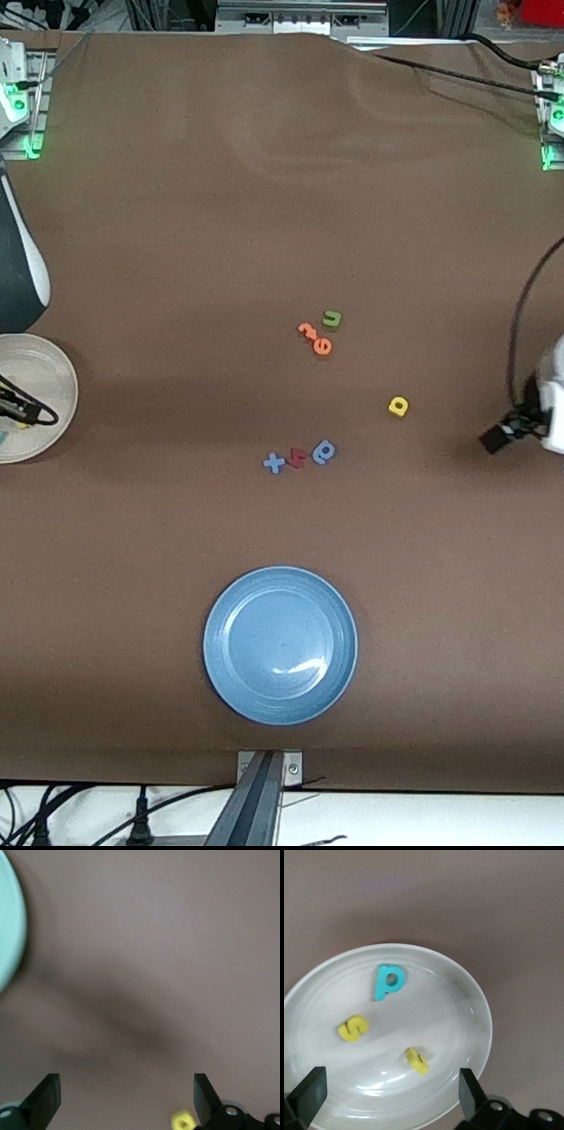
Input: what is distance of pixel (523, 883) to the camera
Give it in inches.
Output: 8.5
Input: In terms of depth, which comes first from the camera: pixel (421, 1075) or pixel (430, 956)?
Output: pixel (430, 956)
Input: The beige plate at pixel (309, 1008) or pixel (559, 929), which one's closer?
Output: beige plate at pixel (309, 1008)
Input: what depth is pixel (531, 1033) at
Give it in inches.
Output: 10.8
